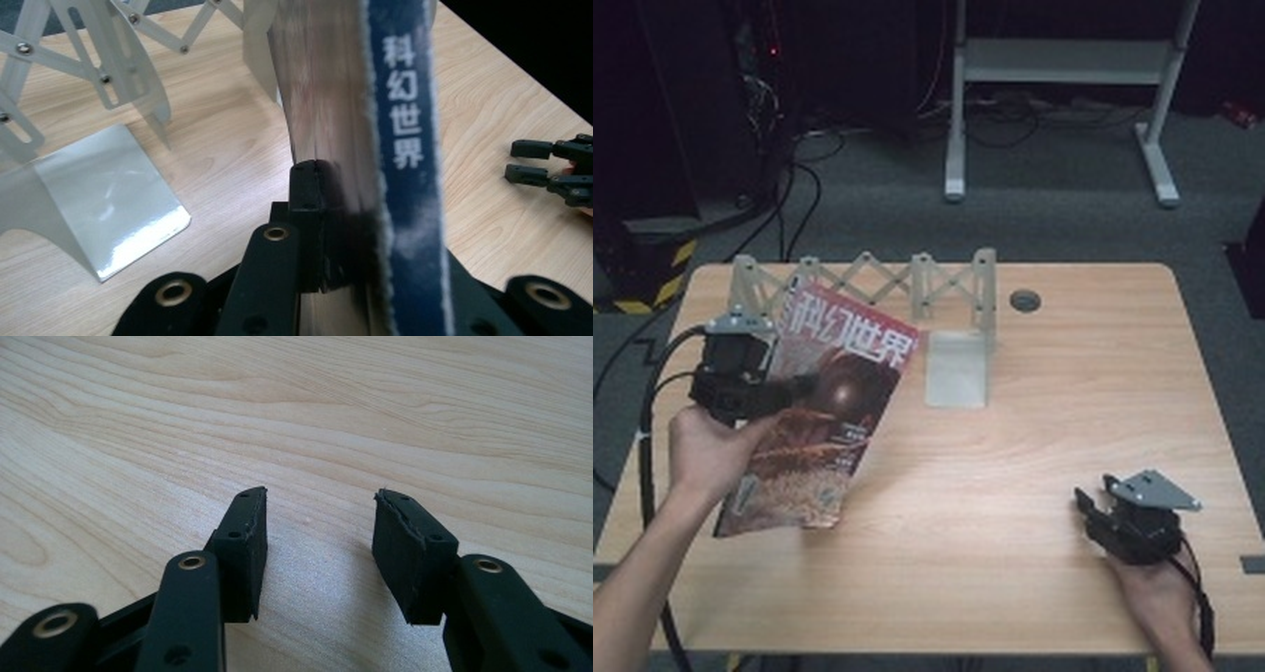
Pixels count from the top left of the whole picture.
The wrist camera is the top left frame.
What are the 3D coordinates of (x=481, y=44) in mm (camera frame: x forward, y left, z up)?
(508, -315, 209)

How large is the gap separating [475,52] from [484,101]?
4.41 inches

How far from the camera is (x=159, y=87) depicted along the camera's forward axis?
0.199 metres

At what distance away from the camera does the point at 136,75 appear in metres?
0.233

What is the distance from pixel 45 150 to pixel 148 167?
3.69 inches

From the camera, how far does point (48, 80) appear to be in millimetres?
319

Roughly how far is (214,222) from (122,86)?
6.12 inches

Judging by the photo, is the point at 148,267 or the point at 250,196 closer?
the point at 148,267

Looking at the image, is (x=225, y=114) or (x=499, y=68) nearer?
(x=225, y=114)

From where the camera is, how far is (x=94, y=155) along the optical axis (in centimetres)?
28.8

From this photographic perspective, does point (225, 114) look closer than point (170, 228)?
No

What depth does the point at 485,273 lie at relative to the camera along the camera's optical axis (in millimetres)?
301

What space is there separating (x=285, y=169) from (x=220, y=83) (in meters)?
0.138

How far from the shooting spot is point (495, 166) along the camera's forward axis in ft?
1.232

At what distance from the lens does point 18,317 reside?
220mm

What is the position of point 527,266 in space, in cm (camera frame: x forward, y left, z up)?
(31.3, -24.3, -10.3)

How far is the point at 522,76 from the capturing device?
48.2 cm

